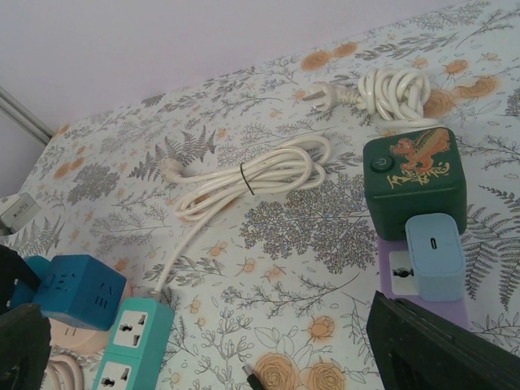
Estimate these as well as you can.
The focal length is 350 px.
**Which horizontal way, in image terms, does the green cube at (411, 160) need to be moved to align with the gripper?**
left

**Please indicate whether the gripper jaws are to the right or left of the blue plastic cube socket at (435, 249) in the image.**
left

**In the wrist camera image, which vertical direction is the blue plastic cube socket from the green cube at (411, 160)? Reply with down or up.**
down

